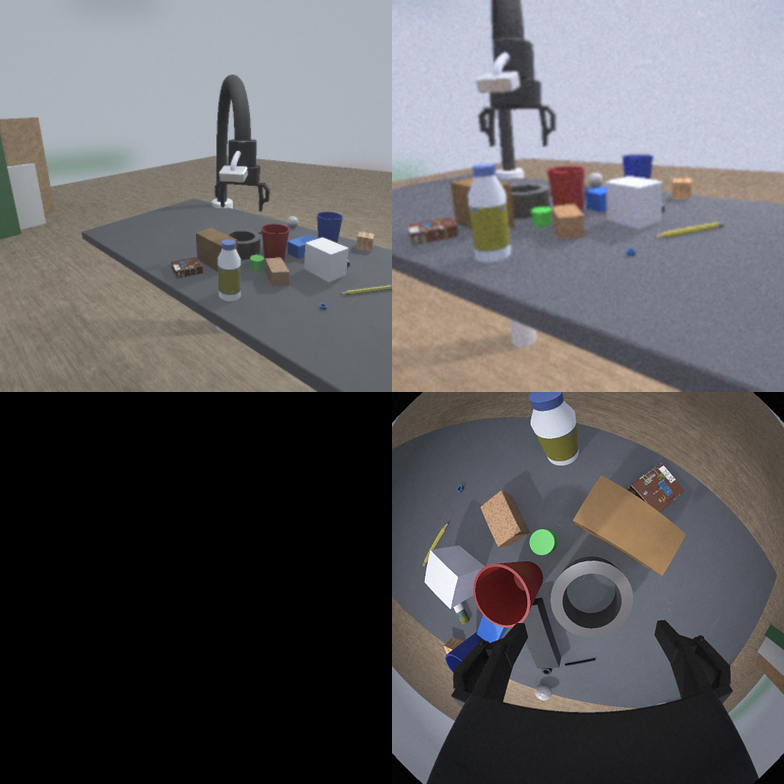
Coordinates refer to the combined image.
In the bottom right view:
**Question:** Between the block at [629, 525] and the cup at [507, 591], which is further from where the shot was taken?
**Answer:** cup

**Question:** Between the cylinder at [543, 542] and the spot at [651, 603], which is further from where the shot was taken?
**Answer:** spot at [651, 603]

**Question:** Between the spot at [610, 493] and the box at [504, 518], which is further from where the shot was taken?
**Answer:** box at [504, 518]

**Question:** Between the spot at [765, 563] and the spot at [588, 572], which is further from where the shot was taken?
**Answer:** spot at [765, 563]

**Question:** Between the spot at [604, 701] and the spot at [450, 548], which is further from where the shot was taken?
**Answer:** spot at [604, 701]

